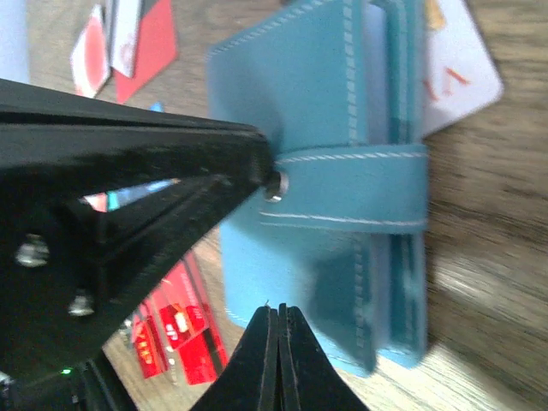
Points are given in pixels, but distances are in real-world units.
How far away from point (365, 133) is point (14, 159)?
0.242ft

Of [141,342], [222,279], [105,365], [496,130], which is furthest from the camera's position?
[105,365]

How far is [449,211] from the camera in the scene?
0.288 ft

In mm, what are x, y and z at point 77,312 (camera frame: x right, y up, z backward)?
(-49, -27, -83)

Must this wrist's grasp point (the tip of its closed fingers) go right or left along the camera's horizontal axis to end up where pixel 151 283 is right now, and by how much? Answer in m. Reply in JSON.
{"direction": "left", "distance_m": 0.036}

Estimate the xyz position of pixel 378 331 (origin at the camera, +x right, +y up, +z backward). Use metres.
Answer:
(0.029, -0.035, -0.091)

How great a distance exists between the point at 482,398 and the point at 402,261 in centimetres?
4.0

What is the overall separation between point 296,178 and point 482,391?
0.074m

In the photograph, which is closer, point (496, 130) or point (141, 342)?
point (496, 130)

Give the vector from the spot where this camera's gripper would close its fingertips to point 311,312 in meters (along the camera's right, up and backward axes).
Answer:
(0.010, 0.002, -0.007)

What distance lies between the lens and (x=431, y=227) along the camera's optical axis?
0.091 m

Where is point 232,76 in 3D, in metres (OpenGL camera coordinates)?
(-0.013, 0.044, -0.113)

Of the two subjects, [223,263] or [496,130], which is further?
[223,263]

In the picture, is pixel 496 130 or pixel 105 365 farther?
pixel 105 365

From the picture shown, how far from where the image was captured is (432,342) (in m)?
0.094

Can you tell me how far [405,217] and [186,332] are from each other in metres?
0.161

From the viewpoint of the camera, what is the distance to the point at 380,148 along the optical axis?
8.0cm

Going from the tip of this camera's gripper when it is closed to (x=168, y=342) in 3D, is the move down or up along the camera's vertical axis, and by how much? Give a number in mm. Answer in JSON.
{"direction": "down", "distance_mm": 55}

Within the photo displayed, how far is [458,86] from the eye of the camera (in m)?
0.083

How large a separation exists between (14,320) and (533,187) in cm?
11.9

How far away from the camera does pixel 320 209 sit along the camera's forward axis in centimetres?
9.0

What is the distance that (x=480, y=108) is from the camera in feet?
0.263

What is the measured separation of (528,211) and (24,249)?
0.364ft

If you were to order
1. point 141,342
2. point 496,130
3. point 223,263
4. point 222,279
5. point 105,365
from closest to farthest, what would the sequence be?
point 496,130 → point 223,263 → point 222,279 → point 141,342 → point 105,365

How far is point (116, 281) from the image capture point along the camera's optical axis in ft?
0.308

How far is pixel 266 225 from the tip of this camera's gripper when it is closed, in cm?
3.2

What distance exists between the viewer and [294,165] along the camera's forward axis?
0.095m
